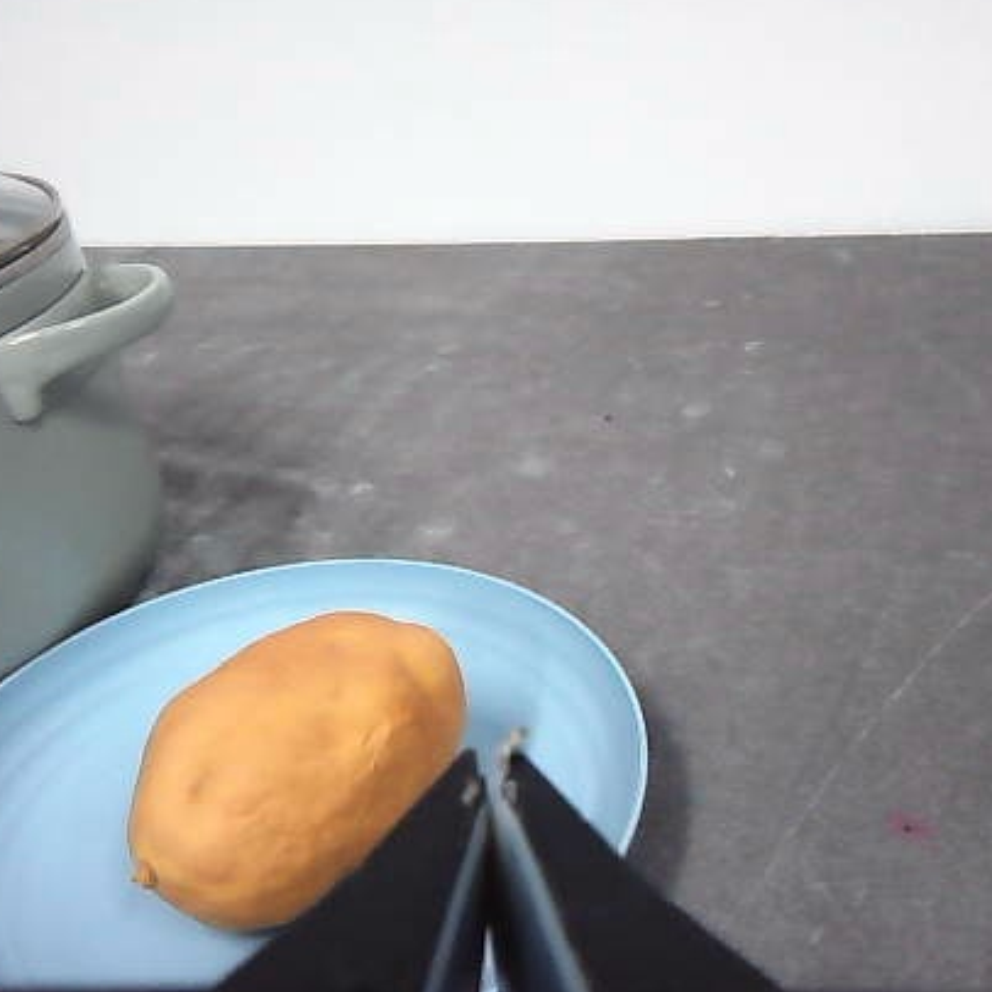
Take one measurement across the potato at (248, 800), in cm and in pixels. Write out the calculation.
Actual size ≈ 8.8 cm
Edges: (162, 896), (407, 623)
Apparent size = sqrt((407 - 162)^2 + (896 - 623)^2) = 367 px
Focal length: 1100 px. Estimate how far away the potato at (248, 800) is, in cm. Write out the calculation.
Depth = focal length * actual size / apparent size = 1100 * 8.8 / 367 = 26.4 cm
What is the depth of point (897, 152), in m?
0.683
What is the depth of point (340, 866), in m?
0.262
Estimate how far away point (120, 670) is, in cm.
35.4
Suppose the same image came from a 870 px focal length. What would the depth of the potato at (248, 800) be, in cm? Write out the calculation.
Depth = focal length * actual size / apparent size = 870 * 8.8 / 367 = 20.9 cm
